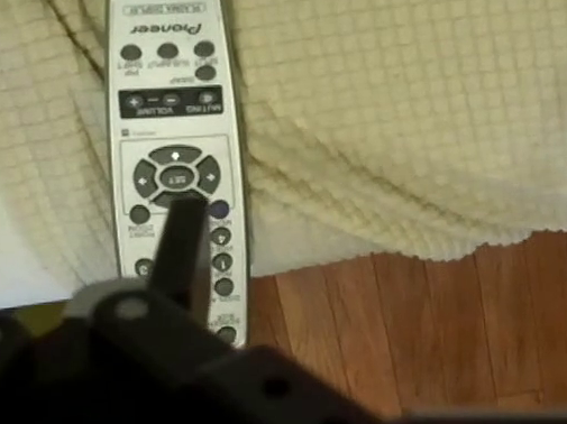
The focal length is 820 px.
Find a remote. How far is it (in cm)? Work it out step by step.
Location: (168, 42)
Edge pixels: (110, 133), (238, 126)
Size in pixels = √((238 - 110)² + (133 - 126)²) = 128 px
Real size ≈ 4.3 cm
Distance = focal length × real size / size in pixels = 820 × 4.3 / 128 = 27.5 cm
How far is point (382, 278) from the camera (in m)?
1.02
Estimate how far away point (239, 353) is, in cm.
9.8
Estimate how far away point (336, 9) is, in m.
0.29
